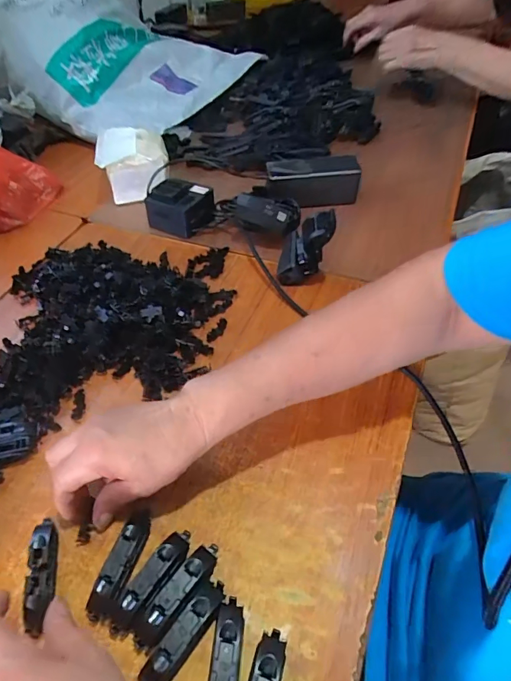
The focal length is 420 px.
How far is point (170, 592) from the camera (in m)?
0.292
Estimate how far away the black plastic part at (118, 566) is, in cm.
31.8
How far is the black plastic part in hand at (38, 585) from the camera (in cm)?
32.1
